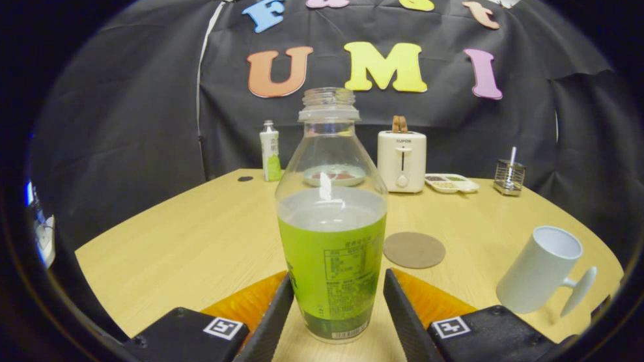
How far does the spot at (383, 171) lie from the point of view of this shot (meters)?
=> It's about 0.518 m away.
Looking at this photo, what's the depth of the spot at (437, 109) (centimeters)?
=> 70.6 cm or so.
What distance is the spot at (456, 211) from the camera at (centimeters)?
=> Roughly 37.7 cm.
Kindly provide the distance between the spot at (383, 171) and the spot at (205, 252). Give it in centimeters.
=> Around 44.5 cm.
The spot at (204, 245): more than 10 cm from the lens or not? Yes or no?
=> Yes.
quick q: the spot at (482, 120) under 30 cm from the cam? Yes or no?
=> No.
